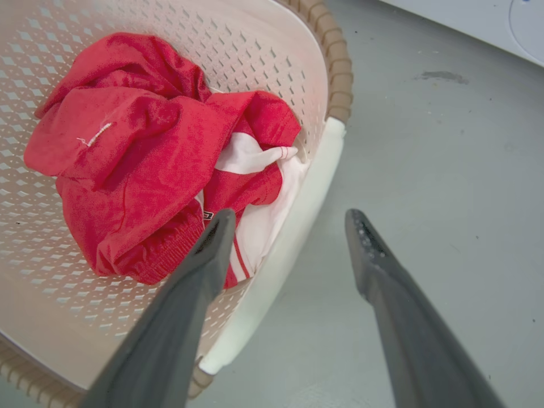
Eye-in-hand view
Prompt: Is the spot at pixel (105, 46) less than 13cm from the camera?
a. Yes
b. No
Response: b

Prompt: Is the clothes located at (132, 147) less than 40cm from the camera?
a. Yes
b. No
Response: a

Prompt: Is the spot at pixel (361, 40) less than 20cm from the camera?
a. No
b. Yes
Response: a

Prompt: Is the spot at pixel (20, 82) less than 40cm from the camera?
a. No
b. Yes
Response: b

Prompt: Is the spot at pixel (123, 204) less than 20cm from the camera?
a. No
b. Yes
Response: a

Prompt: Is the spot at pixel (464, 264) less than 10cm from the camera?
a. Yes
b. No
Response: b

